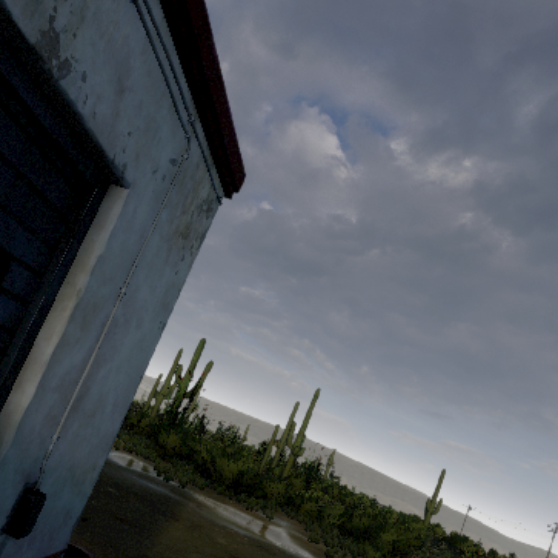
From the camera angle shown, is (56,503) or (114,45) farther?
(56,503)

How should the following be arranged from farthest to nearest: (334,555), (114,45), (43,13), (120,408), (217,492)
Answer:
(217,492) > (334,555) > (120,408) > (114,45) > (43,13)

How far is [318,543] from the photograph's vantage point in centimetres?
1771

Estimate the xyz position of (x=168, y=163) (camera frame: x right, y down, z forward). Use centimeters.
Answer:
(-72, -71, 320)

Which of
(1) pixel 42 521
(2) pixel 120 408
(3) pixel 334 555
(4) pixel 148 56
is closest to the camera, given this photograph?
(4) pixel 148 56

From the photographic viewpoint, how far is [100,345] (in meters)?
3.02

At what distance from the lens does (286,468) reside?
44.9m

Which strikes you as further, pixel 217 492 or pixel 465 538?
pixel 465 538

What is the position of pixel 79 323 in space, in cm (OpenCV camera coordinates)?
(-115, 26, 270)

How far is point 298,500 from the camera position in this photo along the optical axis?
24462mm

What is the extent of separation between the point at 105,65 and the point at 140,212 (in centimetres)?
91

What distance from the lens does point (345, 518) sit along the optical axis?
24603 millimetres

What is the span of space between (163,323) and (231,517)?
549 inches

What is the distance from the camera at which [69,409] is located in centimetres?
283

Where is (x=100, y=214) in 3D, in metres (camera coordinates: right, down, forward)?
(-1.02, -0.35, 2.77)

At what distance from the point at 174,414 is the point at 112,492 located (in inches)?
709

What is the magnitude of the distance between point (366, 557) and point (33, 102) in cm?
2149

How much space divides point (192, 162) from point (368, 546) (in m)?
20.9

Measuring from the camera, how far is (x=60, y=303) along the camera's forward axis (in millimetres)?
2597

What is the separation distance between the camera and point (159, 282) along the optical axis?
3.60 meters

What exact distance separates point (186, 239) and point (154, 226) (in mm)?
643

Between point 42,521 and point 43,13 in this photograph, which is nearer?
point 43,13

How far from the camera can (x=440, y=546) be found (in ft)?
151
